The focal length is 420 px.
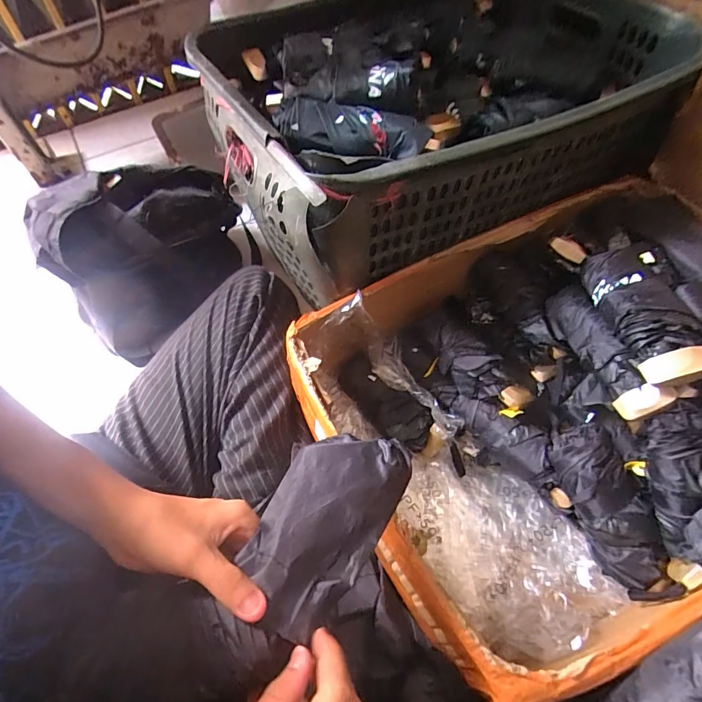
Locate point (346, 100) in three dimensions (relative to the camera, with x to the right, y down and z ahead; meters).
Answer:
(-0.005, -0.249, 0.413)

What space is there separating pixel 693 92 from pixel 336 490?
0.59 m

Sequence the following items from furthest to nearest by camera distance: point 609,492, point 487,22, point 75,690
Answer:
point 487,22 > point 609,492 > point 75,690

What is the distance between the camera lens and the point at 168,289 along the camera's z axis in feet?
1.90

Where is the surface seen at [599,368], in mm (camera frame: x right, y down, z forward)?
(264, 19, 464)

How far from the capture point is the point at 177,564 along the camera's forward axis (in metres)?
0.25

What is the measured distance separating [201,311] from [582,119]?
485 millimetres

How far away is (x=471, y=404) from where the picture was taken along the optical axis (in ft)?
1.75

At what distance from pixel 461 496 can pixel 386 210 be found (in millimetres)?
360

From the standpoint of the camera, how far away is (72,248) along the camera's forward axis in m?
0.50

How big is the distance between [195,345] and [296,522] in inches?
12.18

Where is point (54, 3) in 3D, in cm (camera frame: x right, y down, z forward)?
(-60.6, -71.0, 81.2)

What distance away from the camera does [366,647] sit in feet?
1.21

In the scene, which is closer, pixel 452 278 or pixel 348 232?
pixel 348 232

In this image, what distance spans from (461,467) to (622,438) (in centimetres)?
18.0

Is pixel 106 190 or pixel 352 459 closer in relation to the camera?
pixel 352 459

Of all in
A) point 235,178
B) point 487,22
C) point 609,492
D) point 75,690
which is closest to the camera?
point 75,690

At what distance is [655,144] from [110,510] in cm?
70.6

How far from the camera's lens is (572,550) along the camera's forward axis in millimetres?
509

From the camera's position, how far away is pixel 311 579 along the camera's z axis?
0.869ft

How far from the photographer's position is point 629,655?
1.058 feet

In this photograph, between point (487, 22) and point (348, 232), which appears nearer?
point (348, 232)

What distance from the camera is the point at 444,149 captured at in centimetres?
40.3
